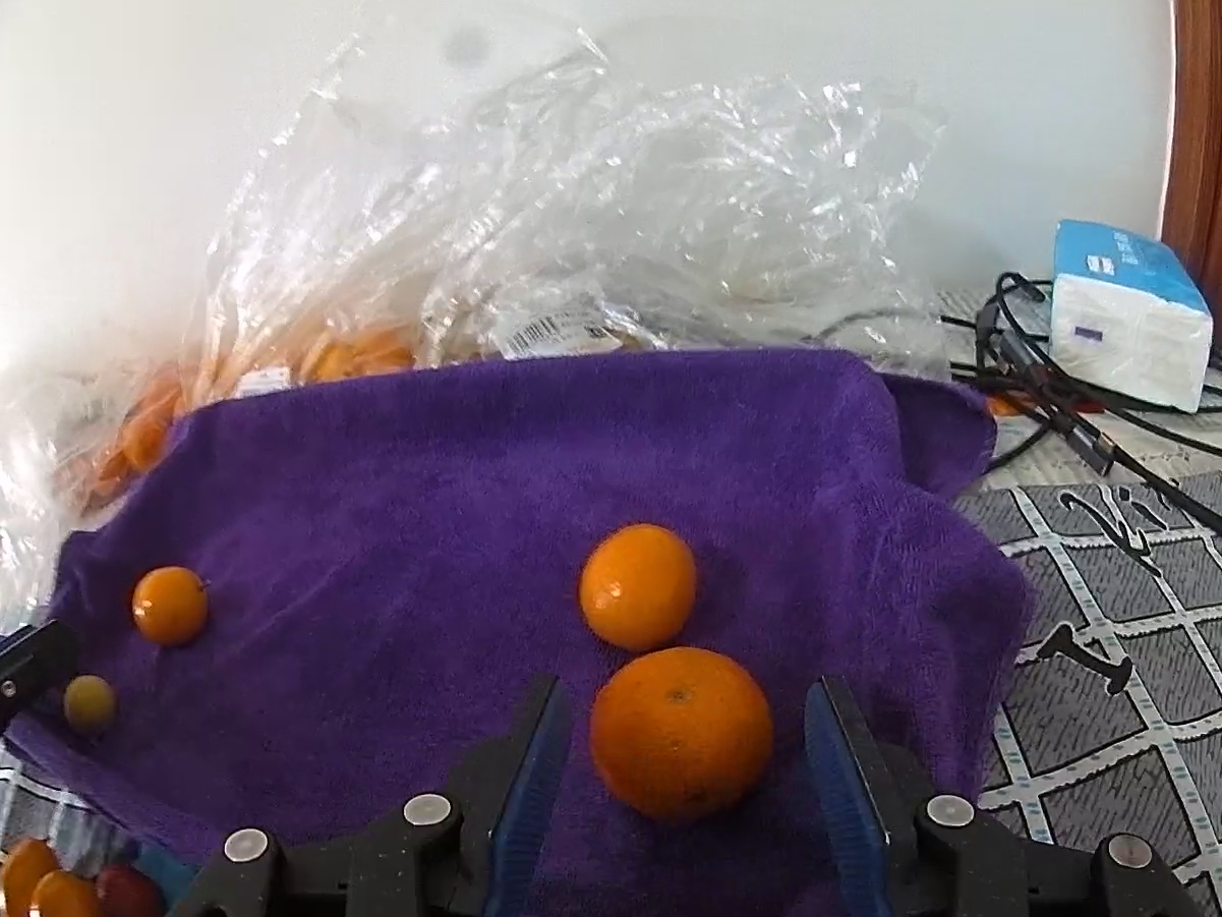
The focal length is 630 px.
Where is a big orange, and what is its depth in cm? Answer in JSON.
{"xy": [684, 722], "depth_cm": 12.8}
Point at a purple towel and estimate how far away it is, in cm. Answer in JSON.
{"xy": [390, 542], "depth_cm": 21.8}
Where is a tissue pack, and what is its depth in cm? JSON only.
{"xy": [1130, 327], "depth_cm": 23.7}
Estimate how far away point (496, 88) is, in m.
0.278
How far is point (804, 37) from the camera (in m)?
0.276
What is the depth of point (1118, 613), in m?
0.164
